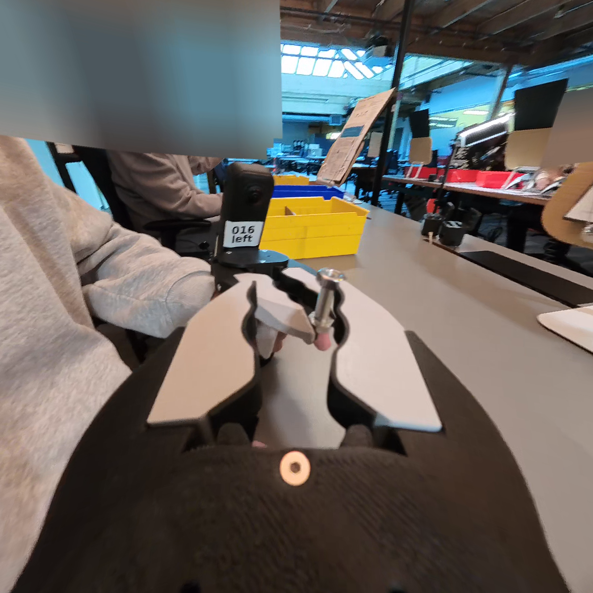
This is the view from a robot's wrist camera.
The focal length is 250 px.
Looking at this photo, what's the depth of point <353, 1>?
=> approx. 441.6 centimeters
Looking at this photo, what's the depth of point <509, 2>?
=> approx. 451.0 centimeters
Looking at this photo, what's the depth of point <578, 566>?
=> approx. 14.9 centimeters
